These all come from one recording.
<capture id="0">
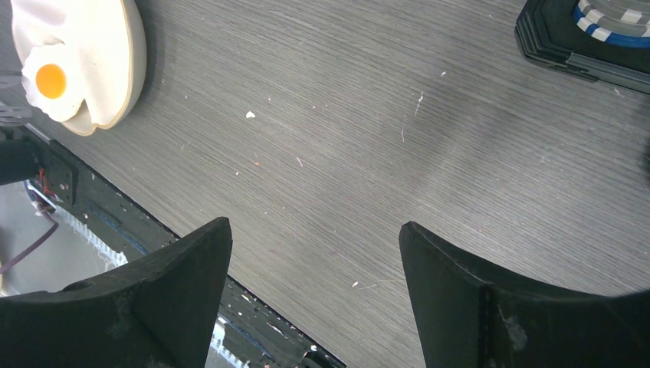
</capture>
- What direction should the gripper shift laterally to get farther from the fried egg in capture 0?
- Right.
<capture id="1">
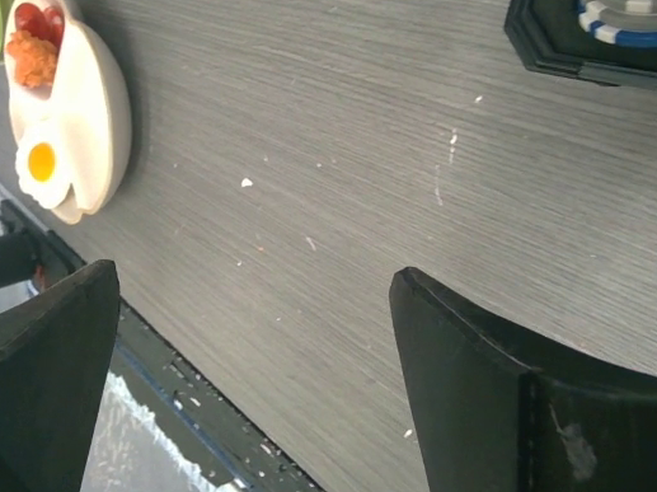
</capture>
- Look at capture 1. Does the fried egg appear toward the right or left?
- Left.
